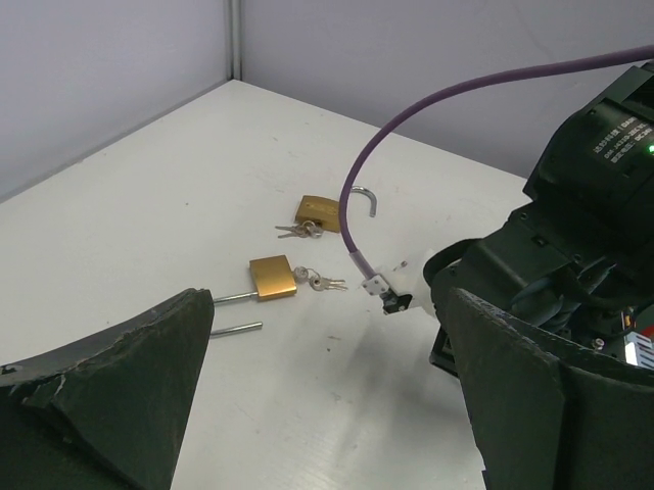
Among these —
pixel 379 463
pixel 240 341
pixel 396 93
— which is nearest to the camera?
pixel 379 463

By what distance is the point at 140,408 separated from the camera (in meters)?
0.095

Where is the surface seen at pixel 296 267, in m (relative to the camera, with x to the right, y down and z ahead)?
(-0.037, 0.023, 0.491)

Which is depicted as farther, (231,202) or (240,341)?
(231,202)

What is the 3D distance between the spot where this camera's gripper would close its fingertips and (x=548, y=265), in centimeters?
13.2

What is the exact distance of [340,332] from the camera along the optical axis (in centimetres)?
44.7

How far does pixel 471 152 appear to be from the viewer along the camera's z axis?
798 millimetres

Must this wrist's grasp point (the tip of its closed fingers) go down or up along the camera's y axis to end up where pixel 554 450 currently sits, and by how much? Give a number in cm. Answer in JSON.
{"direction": "down", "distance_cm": 2.1}

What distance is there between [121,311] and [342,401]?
25.4 centimetres

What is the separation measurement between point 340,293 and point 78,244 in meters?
0.327

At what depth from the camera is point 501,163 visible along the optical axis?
2.586 feet

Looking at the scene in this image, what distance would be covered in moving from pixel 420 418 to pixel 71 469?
0.367 metres

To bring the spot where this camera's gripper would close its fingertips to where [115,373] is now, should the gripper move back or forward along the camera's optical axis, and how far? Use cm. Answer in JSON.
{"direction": "back", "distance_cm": 6.6}

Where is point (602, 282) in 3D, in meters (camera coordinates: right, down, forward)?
(0.172, 0.021, 0.248)

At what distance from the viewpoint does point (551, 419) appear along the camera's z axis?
7.8 centimetres

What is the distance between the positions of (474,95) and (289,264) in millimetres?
494

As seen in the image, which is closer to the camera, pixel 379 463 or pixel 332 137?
pixel 379 463

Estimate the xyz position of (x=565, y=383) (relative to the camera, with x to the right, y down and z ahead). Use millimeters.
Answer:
(44, 25, 73)

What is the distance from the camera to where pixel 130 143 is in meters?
0.653

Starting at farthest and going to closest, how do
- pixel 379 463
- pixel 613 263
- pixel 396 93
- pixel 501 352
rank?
pixel 396 93 > pixel 379 463 > pixel 613 263 > pixel 501 352

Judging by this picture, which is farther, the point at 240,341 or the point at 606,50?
the point at 606,50

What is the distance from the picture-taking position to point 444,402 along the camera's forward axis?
0.403 m

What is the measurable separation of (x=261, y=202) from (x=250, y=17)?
47.8cm

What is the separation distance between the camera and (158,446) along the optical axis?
104 mm

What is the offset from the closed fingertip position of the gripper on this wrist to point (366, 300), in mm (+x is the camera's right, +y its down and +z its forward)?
(47, 44, 334)

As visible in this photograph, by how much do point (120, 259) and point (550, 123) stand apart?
2.384 ft

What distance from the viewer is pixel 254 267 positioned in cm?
47.9
